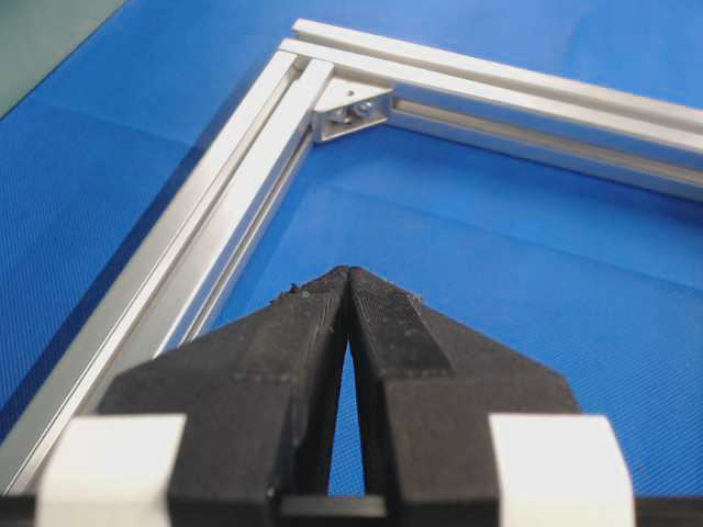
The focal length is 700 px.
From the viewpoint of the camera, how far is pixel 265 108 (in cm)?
32.0

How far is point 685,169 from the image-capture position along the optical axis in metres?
0.32

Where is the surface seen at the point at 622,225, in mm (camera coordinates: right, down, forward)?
(126, -15, 311)

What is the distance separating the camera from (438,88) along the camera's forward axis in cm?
32.2

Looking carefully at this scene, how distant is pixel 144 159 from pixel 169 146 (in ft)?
0.05

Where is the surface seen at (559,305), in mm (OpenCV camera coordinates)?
(89, 19, 281)

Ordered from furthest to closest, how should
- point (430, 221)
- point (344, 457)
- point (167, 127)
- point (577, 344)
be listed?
point (167, 127), point (430, 221), point (577, 344), point (344, 457)

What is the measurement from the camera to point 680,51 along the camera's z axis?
0.40 m

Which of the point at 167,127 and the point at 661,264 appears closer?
the point at 661,264

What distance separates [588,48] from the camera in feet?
1.31

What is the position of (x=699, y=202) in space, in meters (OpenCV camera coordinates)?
(0.167, -0.026, 0.323)

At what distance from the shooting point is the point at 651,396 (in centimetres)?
25.6

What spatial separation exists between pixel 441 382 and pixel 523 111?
0.865 feet

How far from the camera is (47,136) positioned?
0.34 meters

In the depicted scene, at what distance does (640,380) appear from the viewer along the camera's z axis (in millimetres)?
260

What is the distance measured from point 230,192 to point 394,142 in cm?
9.9

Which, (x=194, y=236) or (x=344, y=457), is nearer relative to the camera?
(x=344, y=457)

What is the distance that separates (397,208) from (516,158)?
0.07 metres

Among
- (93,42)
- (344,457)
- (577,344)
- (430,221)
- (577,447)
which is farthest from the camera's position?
(93,42)

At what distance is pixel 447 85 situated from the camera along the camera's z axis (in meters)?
0.32

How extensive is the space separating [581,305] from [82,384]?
190mm

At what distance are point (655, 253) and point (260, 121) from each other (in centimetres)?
18.3
